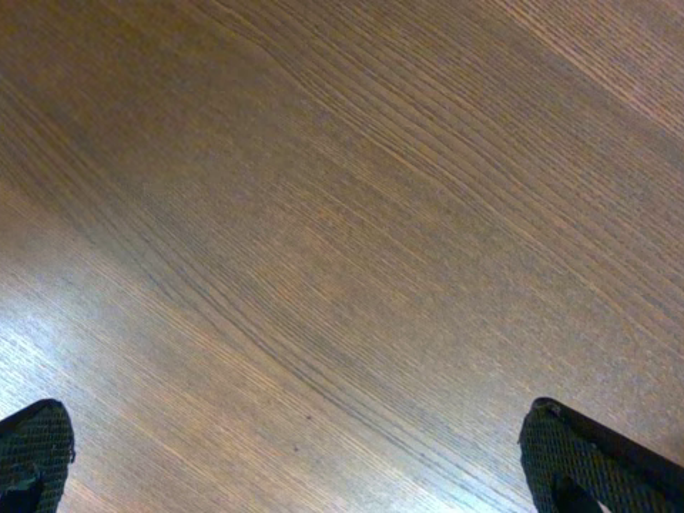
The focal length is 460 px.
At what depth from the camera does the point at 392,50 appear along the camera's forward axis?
0.956 feet

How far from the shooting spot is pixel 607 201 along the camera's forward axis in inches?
11.90

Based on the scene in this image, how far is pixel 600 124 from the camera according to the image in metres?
0.30

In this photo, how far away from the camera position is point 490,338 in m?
0.32

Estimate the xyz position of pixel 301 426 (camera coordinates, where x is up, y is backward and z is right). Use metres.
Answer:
(-0.122, -0.330, -0.030)

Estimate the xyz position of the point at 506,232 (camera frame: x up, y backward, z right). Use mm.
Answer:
(15, -307, 105)

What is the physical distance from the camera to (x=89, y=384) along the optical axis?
0.33 metres

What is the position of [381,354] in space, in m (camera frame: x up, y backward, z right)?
(-0.067, -0.320, 0.026)

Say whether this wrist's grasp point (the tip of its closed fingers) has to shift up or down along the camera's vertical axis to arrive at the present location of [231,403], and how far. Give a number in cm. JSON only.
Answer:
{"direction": "down", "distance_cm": 7.3}

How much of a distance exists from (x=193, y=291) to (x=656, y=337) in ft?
1.01

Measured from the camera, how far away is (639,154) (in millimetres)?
298

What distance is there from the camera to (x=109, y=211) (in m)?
0.31

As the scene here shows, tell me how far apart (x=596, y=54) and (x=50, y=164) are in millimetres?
361

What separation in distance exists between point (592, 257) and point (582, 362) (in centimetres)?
7.1

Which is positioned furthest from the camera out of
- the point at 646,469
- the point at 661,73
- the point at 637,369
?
the point at 637,369

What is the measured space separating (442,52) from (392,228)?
0.11 meters

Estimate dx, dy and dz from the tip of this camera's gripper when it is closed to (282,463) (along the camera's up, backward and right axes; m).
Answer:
(-0.118, -0.240, -0.034)

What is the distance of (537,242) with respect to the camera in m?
0.31

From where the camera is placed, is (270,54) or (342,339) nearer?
(270,54)

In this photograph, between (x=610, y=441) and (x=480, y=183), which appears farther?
(x=480, y=183)

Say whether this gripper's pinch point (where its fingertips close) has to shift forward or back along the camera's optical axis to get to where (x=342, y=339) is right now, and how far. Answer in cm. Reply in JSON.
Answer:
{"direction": "forward", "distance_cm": 22.5}

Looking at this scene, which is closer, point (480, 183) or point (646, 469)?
point (646, 469)

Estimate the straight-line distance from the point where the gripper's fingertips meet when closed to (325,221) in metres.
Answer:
0.22

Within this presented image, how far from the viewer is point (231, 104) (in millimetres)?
298

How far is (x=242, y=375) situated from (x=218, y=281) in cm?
7.0

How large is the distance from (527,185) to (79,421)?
0.36 metres

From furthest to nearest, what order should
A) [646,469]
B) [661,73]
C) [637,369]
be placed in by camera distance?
[637,369] > [661,73] > [646,469]
